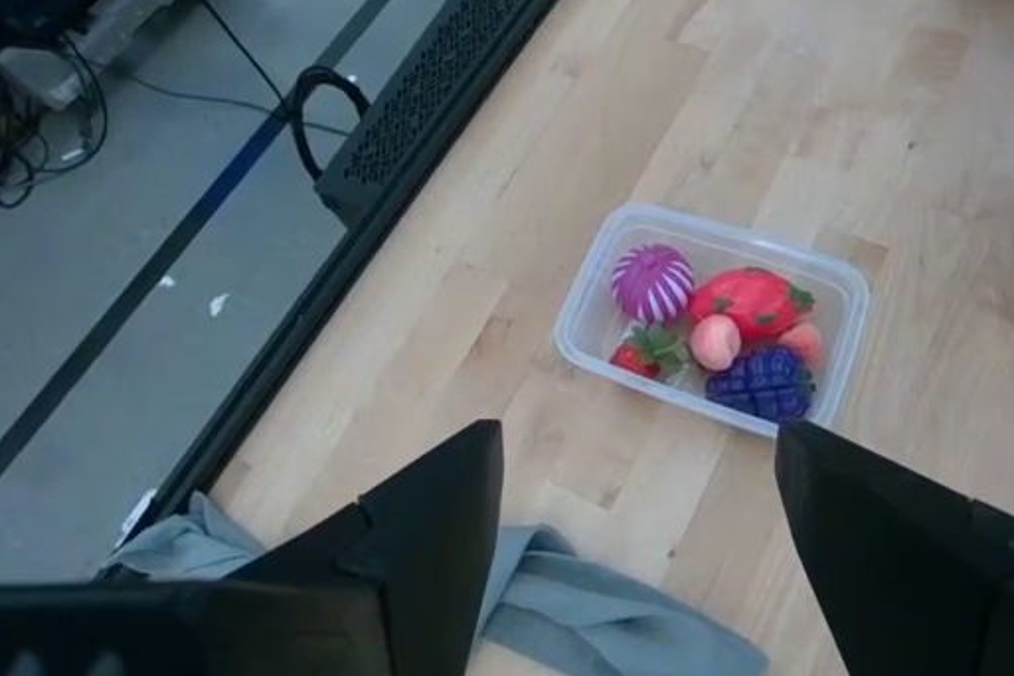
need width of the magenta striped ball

5.3 centimetres

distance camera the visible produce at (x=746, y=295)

39.6 centimetres

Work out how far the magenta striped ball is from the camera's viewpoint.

41.4 centimetres

